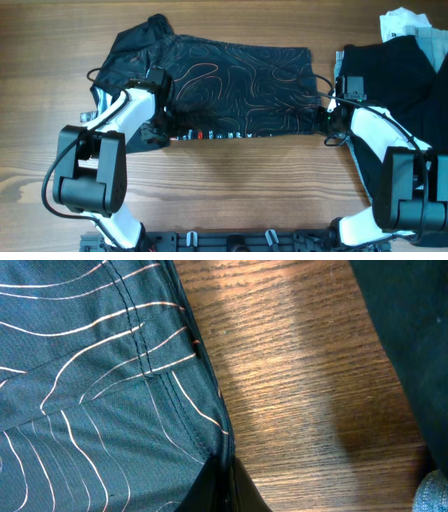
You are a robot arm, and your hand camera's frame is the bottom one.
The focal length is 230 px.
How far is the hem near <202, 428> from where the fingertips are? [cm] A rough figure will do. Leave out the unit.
2

